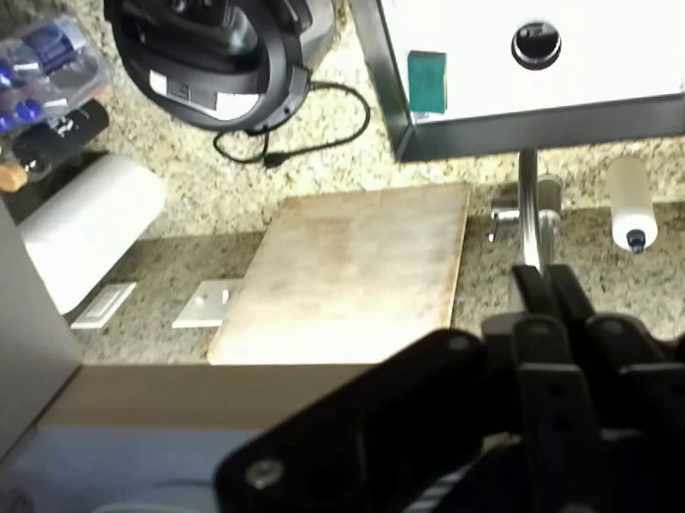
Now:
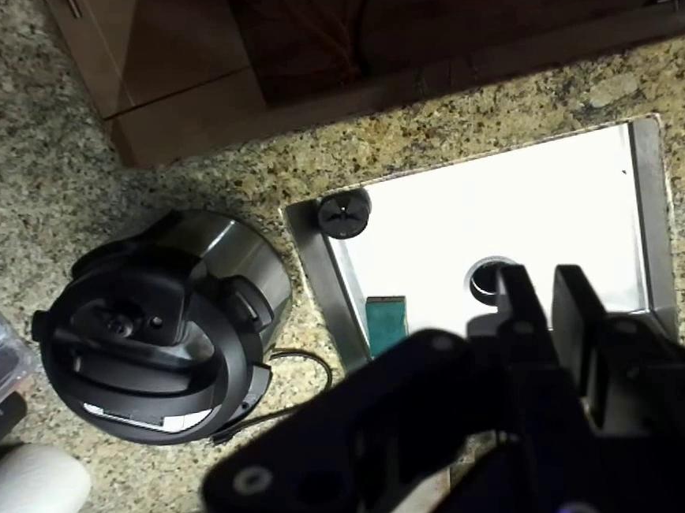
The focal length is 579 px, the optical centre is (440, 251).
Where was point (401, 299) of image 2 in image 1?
[442, 56]
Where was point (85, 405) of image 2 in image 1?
[151, 75]
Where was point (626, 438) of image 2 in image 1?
on the gripper
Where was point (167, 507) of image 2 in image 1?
[228, 225]
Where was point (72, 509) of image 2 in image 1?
[150, 216]
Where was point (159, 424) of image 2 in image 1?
[213, 105]
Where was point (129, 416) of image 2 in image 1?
[188, 93]
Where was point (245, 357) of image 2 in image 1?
[285, 57]
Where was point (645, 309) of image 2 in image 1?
[684, 88]
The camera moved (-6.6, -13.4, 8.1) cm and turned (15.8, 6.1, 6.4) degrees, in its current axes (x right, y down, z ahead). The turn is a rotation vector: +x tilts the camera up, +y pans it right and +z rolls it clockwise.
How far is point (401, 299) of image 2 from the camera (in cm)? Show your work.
Match in image 1: (442, 56)
Lens distortion: small
With the camera's turn undone = (442, 56) rotated by (-15.8, -6.1, -6.4) degrees = (369, 226)
Disparity in y = 226 - 299 = -73 px
Pixels from centre = 226 - 251 = -25 px
Depth = (focal length × move down - pixels from centre × move ahead) / disparity = (579 × (-13.4) - (-25) × 8.1) / (-73) = (-7758.6 - (-202.5)) / (-73) = -7556.1 / (-73) = 103.5 cm
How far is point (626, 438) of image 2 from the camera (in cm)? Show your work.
Match in image 1: it moves with the camera, so can't triangulate
Depth ≈ 9.6 cm
